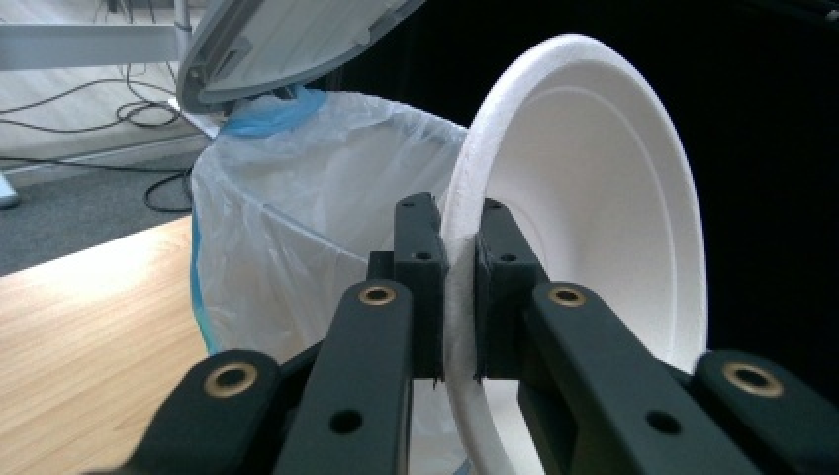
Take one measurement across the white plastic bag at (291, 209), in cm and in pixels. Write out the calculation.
Actual size ≈ 20.2 cm
Endpoints: (200, 320), (383, 99)
Apparent size = √((383 - 200)² + (320 - 99)²) = 287 px
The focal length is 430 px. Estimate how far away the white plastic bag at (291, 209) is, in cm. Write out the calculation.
Depth = focal length · actual size / apparent size = 430 · 20.2 / 287 = 30.3 cm
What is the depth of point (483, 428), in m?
0.092
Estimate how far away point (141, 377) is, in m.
0.364
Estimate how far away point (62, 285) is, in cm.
41.4
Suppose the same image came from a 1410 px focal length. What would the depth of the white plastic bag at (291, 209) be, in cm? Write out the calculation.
Depth = focal length · actual size / apparent size = 1410 · 20.2 / 287 = 99.2 cm
